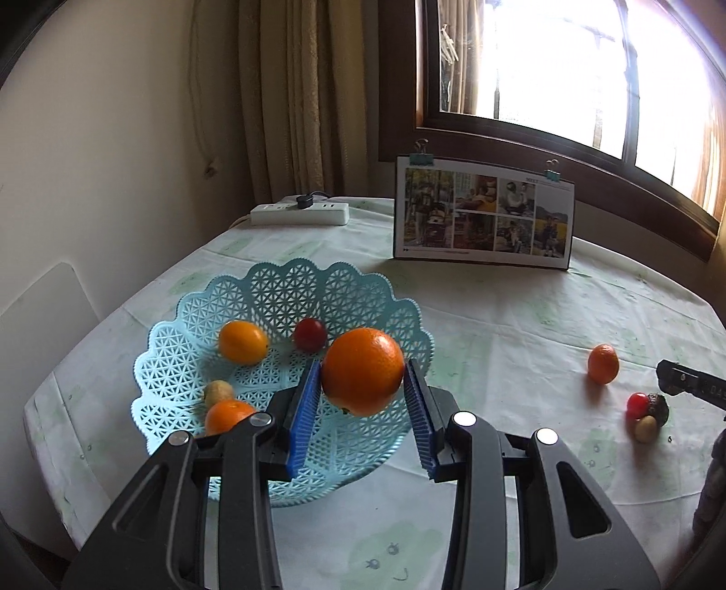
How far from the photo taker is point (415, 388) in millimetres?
97

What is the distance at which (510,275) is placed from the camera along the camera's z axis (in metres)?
0.347

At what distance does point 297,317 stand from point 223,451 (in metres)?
0.198

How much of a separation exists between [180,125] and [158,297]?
53.6 cm

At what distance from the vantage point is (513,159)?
616mm

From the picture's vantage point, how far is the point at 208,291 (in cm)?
23.4

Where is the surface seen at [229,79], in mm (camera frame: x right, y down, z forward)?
(-390, -650, 570)

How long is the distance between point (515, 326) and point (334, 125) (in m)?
0.692

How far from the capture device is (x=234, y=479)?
1.98 inches

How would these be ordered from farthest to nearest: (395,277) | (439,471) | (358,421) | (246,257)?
(246,257) → (395,277) → (358,421) → (439,471)

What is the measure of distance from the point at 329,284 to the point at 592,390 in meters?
0.280

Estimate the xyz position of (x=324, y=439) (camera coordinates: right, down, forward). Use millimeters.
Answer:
(-25, 97, 174)

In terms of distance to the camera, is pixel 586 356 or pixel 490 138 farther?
pixel 490 138

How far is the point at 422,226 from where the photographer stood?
36.3 cm

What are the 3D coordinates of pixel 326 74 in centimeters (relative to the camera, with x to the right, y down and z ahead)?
(-9.0, -60.3, 57.2)

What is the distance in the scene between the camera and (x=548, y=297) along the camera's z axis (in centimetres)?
30.6

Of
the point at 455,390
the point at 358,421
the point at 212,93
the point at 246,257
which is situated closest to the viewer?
the point at 358,421

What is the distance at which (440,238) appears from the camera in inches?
14.42

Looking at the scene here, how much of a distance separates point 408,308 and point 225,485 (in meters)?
0.175

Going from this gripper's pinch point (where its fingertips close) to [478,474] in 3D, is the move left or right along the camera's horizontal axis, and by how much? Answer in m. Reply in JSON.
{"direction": "right", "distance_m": 0.028}

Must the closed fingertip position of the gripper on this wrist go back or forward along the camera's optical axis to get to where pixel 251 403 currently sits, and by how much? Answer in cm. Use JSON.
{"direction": "forward", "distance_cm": 6.4}

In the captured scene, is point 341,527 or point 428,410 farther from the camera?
point 341,527

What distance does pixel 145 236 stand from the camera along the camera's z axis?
538 mm

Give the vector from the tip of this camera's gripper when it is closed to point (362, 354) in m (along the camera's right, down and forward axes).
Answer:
(0.001, -0.012, -0.019)

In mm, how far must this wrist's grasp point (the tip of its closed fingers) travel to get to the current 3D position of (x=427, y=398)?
48

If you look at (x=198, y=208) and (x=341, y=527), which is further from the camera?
(x=198, y=208)

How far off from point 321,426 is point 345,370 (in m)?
0.098
